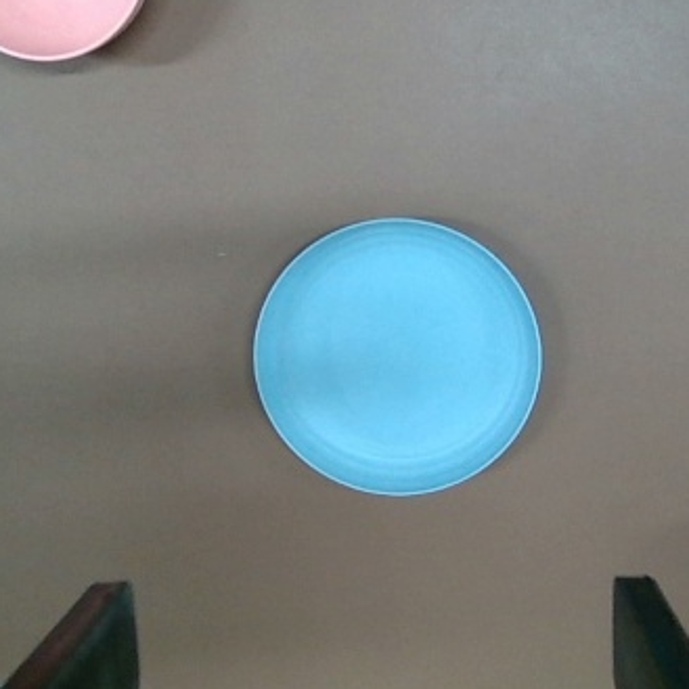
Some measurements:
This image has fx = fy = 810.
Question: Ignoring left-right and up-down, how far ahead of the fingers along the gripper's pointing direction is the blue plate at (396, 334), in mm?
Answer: 418

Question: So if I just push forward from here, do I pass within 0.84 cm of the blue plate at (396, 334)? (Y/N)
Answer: N.

